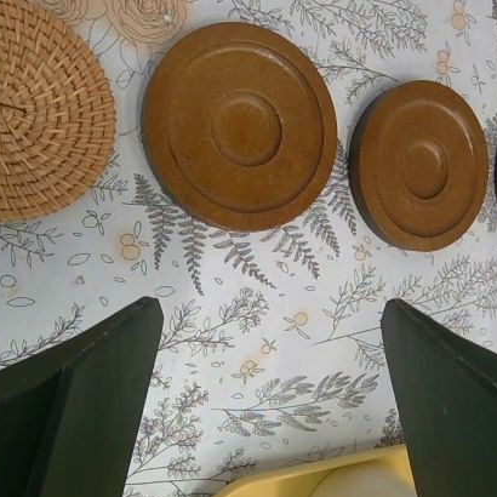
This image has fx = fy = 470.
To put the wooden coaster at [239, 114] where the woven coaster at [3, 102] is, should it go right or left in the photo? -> left
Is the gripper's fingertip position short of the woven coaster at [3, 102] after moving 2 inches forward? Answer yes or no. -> yes
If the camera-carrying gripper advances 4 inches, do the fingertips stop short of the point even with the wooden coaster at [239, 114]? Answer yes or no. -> yes
